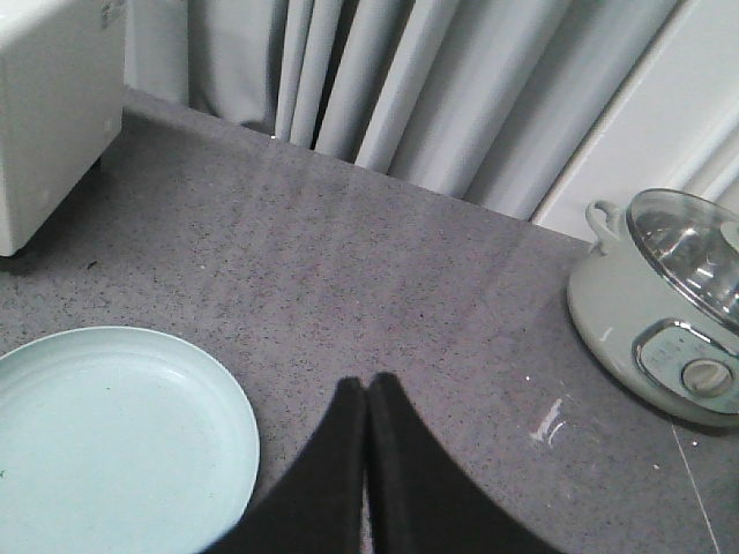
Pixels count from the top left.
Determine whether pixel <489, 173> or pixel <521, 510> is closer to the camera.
Pixel <521, 510>.
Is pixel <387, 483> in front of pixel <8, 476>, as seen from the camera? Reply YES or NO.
YES.
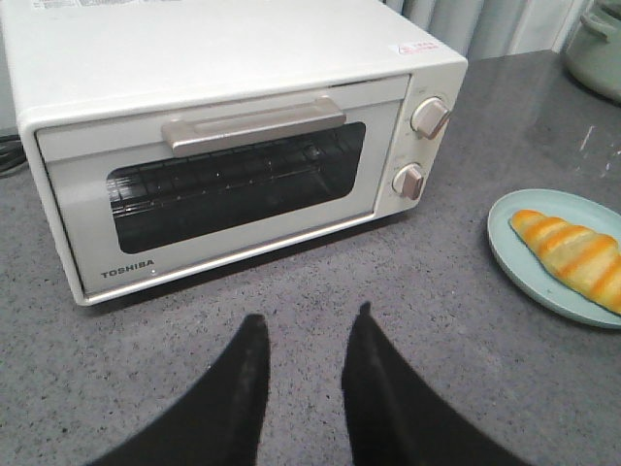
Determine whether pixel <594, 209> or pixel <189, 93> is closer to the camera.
Pixel <189, 93>.
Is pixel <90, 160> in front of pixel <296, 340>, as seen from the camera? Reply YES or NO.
YES.
